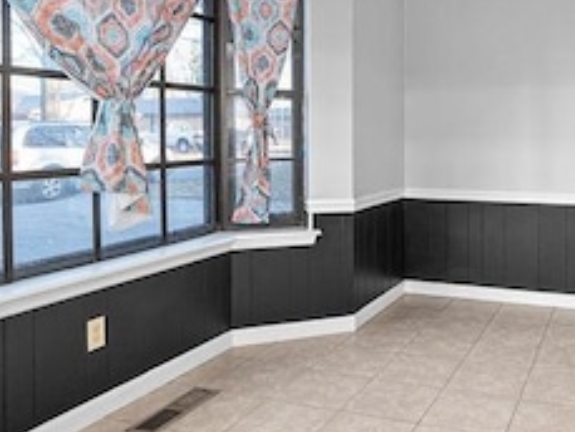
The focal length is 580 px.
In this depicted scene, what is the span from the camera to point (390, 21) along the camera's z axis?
12.9 feet

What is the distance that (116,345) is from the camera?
3003 mm

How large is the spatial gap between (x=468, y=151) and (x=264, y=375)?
79.1 inches

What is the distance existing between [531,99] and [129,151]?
8.33 feet

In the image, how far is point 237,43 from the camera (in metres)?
3.35

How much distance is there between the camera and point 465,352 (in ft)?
10.6

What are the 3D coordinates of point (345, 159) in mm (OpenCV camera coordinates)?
(385, -356, 3540)

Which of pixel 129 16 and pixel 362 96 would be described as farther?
pixel 362 96

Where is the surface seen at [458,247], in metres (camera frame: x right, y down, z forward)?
(1.27, 0.22, 4.14)

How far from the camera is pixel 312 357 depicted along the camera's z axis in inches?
132

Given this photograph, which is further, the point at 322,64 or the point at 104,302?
the point at 322,64

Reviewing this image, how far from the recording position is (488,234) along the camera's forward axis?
4004 mm

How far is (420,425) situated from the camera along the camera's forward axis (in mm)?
2543

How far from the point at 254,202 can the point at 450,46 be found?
1800mm

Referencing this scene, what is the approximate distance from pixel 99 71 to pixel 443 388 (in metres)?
2.13

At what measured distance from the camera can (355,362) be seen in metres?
3.24

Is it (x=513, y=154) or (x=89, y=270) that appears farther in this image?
(x=513, y=154)

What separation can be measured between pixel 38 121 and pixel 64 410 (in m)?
1.18

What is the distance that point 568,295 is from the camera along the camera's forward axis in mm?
3745

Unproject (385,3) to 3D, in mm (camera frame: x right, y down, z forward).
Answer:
(690, -1483, 3827)

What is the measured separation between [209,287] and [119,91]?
1.16m
